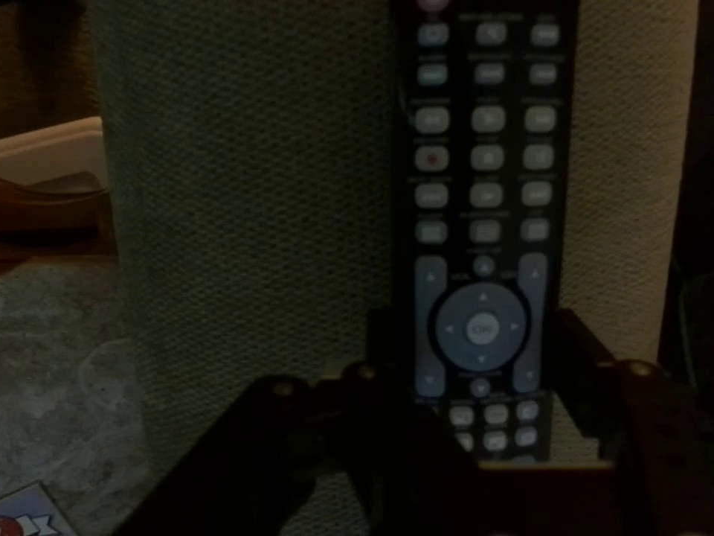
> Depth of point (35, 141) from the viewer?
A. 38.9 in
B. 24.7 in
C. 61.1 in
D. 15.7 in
B
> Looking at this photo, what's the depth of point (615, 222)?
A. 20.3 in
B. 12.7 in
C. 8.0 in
C
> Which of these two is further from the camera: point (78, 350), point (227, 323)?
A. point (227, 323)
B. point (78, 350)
B
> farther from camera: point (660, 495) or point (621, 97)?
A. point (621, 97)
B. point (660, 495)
A
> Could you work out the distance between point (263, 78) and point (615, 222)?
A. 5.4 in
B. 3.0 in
A
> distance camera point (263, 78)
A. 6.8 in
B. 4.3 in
A
